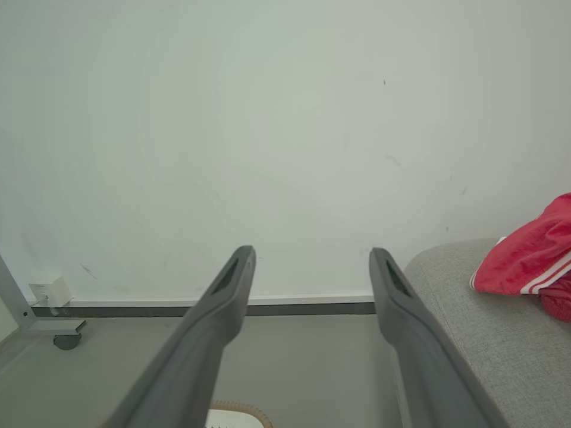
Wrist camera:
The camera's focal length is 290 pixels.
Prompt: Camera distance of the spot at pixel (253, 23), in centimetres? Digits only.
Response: 59.9

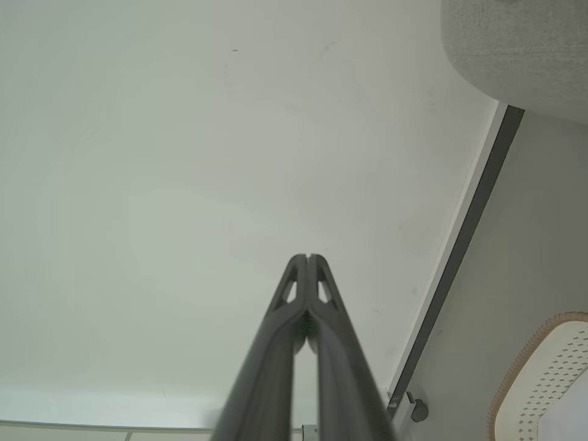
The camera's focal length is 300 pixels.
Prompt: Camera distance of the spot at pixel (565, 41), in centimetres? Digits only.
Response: 18.5

